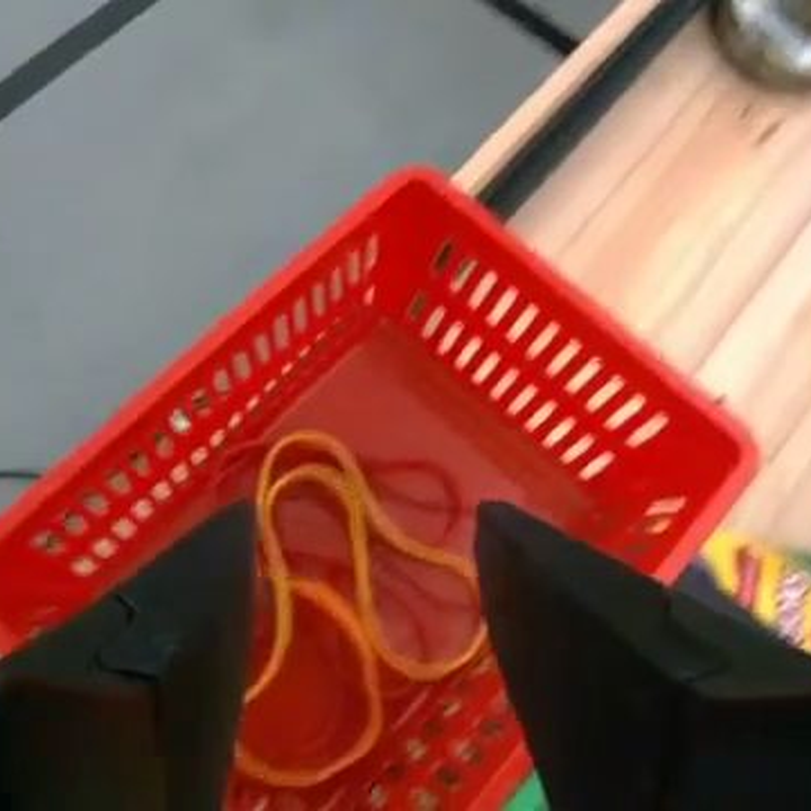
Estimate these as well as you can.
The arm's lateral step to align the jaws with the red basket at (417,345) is 0.025 m to the right.
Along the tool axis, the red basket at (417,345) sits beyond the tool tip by 0.127 m.
